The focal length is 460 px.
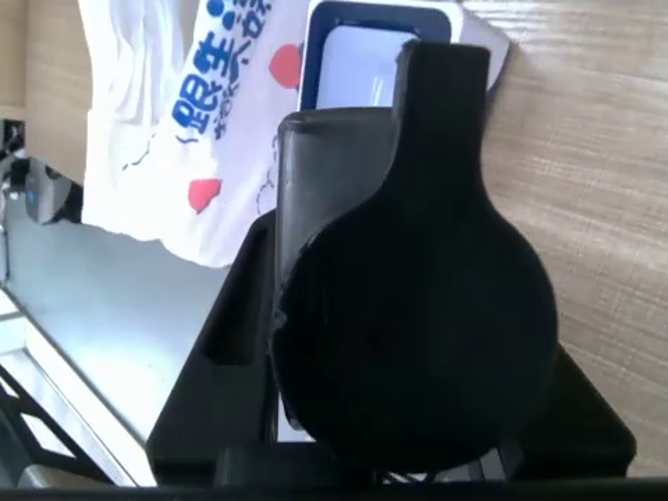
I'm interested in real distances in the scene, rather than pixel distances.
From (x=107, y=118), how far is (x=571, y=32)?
38.3 centimetres

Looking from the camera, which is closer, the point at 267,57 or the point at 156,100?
the point at 267,57

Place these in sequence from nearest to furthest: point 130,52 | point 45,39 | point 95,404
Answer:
point 130,52, point 45,39, point 95,404

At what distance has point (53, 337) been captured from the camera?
2587mm

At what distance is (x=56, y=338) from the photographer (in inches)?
101.33

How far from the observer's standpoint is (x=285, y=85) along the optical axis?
30.3 centimetres

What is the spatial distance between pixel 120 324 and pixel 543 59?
221.4 cm

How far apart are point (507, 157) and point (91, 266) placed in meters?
2.372

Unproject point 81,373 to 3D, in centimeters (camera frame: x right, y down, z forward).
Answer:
(-138.7, 67.8, 242.6)

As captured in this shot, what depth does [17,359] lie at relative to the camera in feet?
9.226

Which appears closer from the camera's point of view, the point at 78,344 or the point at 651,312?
the point at 651,312

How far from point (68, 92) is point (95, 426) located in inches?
90.00

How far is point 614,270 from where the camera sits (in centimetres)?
23.4

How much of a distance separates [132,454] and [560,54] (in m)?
2.455

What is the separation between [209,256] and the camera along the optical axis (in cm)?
35.3

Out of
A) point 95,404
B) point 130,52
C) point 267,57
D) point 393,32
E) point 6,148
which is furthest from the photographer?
point 95,404

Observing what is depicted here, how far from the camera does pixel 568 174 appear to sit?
0.242m

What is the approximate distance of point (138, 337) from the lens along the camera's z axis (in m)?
2.005

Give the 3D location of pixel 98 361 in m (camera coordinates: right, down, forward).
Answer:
(-1.210, 0.569, 2.271)

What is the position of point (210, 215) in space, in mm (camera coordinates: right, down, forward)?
(-88, -26, 323)

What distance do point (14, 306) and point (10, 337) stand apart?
0.668 ft

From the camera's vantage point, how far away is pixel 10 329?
2815mm

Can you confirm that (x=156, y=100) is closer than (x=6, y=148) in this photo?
Yes
